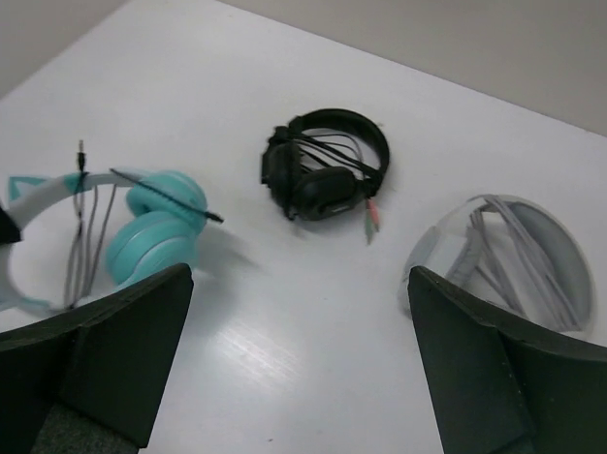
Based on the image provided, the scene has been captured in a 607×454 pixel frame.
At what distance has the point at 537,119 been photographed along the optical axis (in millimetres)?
580

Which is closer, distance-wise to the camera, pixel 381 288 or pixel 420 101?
pixel 381 288

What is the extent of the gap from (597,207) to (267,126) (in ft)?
1.589

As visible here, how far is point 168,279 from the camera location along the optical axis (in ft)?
0.415

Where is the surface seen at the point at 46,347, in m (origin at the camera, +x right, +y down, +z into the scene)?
(-0.048, 0.022, 0.072)

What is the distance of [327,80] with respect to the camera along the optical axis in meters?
0.634

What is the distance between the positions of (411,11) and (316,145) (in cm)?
26.6

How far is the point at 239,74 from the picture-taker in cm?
64.8

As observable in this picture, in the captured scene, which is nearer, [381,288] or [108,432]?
[108,432]

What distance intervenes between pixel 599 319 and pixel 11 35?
932 mm

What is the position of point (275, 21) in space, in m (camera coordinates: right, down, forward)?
(-0.052, -0.387, 0.711)

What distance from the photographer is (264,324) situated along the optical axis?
44.7 cm

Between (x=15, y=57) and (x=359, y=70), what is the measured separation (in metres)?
0.570

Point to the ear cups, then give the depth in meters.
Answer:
(154,232), 0.350 meters

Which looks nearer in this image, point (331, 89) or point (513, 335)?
point (513, 335)

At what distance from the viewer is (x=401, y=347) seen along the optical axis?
16.93 inches

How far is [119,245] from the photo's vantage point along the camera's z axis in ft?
1.133

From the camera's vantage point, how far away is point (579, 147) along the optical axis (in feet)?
1.810
